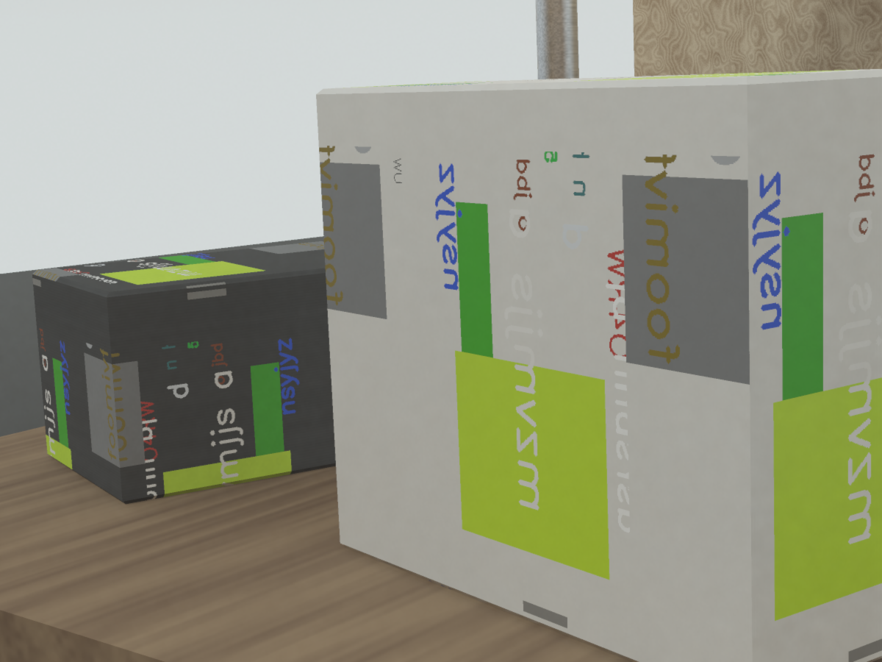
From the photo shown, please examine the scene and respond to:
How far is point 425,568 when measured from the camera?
225 mm

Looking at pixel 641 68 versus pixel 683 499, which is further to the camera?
pixel 641 68

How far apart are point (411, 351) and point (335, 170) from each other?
0.100ft

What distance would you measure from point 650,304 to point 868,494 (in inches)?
1.36

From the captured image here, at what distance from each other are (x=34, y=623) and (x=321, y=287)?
0.09 meters

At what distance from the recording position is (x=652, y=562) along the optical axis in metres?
0.19

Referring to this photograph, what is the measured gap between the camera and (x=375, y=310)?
0.23 metres

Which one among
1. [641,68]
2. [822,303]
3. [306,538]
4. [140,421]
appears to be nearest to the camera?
[822,303]

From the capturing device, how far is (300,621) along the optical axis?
0.693 feet

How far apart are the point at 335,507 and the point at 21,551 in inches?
2.05

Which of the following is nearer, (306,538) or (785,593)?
(785,593)

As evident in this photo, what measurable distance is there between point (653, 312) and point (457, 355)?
39 millimetres

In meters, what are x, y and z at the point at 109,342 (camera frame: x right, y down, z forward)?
(-0.057, 0.002, 0.268)

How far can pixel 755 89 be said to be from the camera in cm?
16.5

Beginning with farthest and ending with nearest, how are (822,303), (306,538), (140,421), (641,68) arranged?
1. (641,68)
2. (140,421)
3. (306,538)
4. (822,303)

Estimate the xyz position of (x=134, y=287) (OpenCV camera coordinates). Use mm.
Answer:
(-53, -8, 272)

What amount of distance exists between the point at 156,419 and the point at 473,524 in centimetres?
8.2

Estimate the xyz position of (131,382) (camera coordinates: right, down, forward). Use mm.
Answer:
(-54, 9, 271)

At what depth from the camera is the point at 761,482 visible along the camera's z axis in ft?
0.56

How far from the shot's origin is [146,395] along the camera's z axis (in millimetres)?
272

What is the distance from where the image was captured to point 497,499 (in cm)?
20.9

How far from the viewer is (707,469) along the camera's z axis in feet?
0.58

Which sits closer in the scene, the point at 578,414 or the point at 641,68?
the point at 578,414
